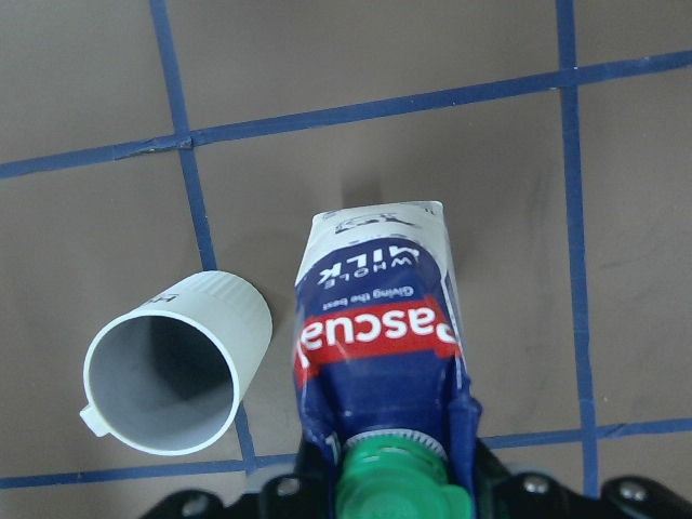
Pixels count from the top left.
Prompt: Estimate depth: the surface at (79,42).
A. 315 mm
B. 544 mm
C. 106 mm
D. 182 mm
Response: A.

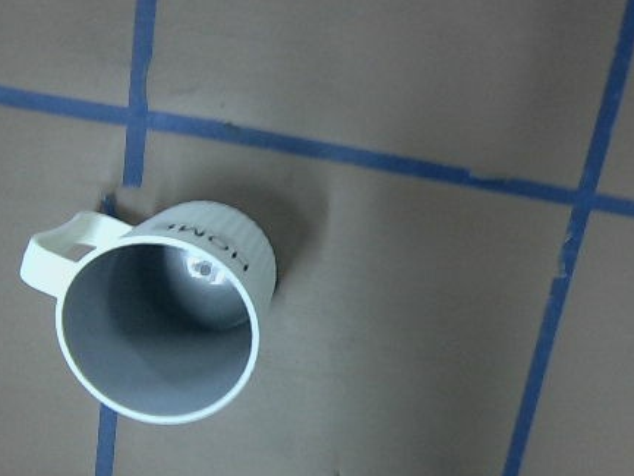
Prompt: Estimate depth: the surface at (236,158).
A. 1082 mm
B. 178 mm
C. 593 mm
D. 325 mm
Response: D.

